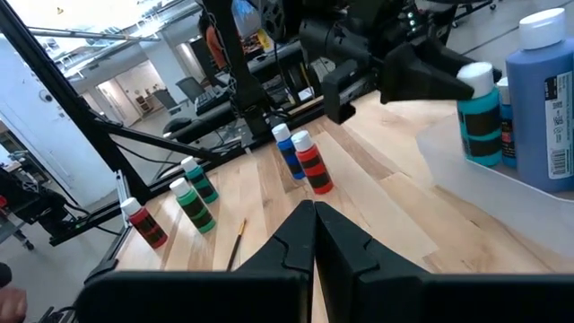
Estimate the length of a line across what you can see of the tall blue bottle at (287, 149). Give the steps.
Real size: about 10.4 cm
Edge pixels: (278, 125), (299, 179)
Apparent size = sqrt((299 - 278)^2 + (179 - 125)^2) = 58 px
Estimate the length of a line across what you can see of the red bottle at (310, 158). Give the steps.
Real size: about 10.2 cm
Edge pixels: (298, 133), (326, 192)
Apparent size = sqrt((326 - 298)^2 + (192 - 133)^2) = 65 px
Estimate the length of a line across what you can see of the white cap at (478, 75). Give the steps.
Real size: about 3.1 cm
Edge pixels: (469, 64), (490, 91)
Apparent size = sqrt((490 - 469)^2 + (91 - 64)^2) = 34 px
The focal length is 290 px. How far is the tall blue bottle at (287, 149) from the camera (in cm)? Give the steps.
Depth = focal length * real size / apparent size = 290 * 10.4 / 58 = 52.0 cm
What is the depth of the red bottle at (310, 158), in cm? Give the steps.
Depth = focal length * real size / apparent size = 290 * 10.2 / 65 = 45.5 cm
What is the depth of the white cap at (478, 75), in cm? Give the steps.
Depth = focal length * real size / apparent size = 290 * 3.1 / 34 = 26.4 cm
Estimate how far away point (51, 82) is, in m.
0.640
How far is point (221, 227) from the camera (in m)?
0.494
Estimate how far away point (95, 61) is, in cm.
457.1
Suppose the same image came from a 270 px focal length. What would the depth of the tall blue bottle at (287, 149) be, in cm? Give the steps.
Depth = focal length * real size / apparent size = 270 * 10.4 / 58 = 48.4 cm
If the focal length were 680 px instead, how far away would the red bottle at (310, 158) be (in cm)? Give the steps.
Depth = focal length * real size / apparent size = 680 * 10.2 / 65 = 106.7 cm
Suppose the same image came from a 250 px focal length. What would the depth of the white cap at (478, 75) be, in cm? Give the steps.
Depth = focal length * real size / apparent size = 250 * 3.1 / 34 = 22.8 cm
